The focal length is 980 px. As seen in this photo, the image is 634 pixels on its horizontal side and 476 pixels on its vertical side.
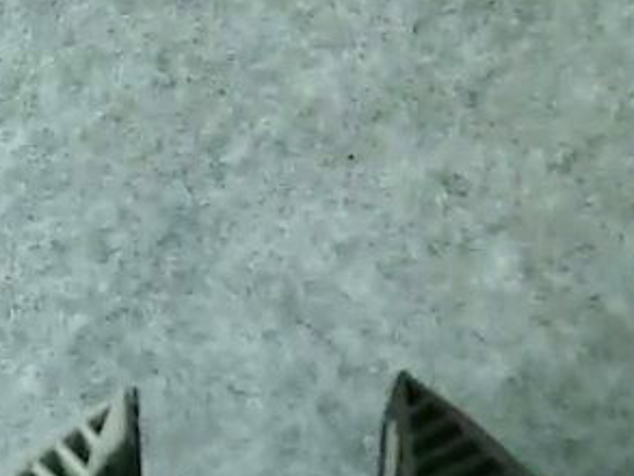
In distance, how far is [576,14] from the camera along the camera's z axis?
19.8 cm

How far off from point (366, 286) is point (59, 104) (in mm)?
77

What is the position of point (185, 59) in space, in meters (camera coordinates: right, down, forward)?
(-0.028, -0.038, 0.205)

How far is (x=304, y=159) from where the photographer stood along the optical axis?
193 millimetres

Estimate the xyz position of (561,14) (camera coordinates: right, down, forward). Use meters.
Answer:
(0.047, -0.044, 0.199)

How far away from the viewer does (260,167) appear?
7.63 inches

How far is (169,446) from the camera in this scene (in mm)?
177

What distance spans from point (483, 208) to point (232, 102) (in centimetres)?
5.5

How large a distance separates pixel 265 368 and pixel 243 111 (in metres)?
0.054

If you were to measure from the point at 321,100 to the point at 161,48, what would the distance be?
0.124 ft

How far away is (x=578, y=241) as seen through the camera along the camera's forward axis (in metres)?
0.182

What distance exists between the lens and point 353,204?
18.9cm

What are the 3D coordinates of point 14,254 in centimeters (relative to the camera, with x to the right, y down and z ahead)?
(-6.1, 0.3, 19.3)

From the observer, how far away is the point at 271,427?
0.579ft

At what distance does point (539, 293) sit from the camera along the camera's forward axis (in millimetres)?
179

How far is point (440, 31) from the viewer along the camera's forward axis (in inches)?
7.91

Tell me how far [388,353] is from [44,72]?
0.098 meters

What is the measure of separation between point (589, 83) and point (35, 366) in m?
0.119
